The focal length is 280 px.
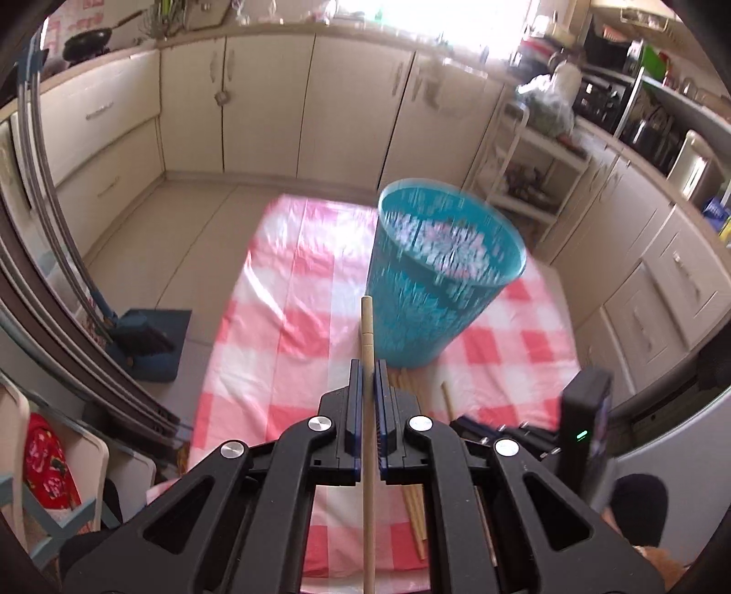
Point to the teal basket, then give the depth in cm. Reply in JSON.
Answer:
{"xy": [438, 315], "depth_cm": 20.9}

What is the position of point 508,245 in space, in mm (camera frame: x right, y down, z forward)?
(134, -48, 234)

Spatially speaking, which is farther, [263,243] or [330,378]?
[263,243]

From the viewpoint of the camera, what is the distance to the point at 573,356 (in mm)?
354

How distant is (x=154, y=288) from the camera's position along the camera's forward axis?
2.516 feet

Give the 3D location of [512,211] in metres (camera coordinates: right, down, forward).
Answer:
(0.630, -0.362, 1.031)

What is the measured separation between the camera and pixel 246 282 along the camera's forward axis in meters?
0.323

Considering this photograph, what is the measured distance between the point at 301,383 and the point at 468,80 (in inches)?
39.33

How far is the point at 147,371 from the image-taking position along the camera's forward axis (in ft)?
1.782

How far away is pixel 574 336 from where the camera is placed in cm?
81.5

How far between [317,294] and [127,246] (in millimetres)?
1058

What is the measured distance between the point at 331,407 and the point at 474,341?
295 millimetres

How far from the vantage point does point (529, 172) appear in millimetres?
940

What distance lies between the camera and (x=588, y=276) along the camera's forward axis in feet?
2.573

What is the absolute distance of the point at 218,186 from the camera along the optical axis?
117.6 centimetres

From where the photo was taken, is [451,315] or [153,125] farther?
[153,125]

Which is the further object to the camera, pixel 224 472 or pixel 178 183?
pixel 178 183

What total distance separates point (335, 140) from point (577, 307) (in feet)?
3.797
